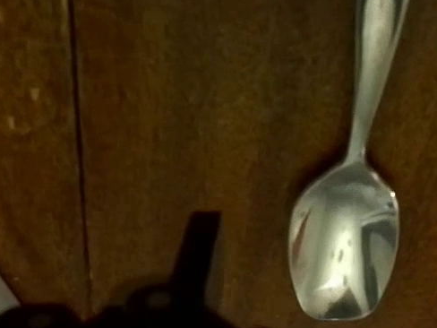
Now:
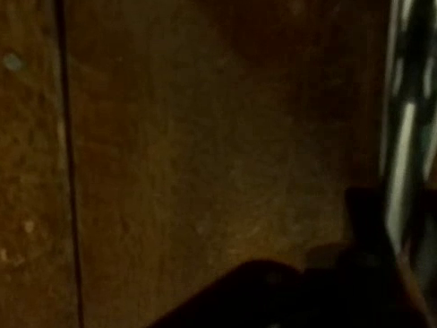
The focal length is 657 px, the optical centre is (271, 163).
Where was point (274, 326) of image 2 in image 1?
on the gripper
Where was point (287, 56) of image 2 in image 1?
out of view
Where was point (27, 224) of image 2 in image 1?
[33, 91]
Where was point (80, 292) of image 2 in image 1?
[80, 162]
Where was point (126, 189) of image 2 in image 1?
[123, 56]
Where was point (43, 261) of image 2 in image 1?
[47, 129]
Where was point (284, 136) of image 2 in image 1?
[266, 3]
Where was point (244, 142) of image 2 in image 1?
[230, 8]
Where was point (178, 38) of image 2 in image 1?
out of view
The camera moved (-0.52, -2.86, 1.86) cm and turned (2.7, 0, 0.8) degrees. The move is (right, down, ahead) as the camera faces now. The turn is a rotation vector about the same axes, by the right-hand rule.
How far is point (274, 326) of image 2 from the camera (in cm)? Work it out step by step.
Same point in image 1: it moves with the camera, so can't triangulate
Estimated depth ≈ 11.4 cm
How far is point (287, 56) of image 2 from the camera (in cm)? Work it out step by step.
Same point in image 1: out of view, so can't triangulate
Estimated depth ≈ 14.9 cm
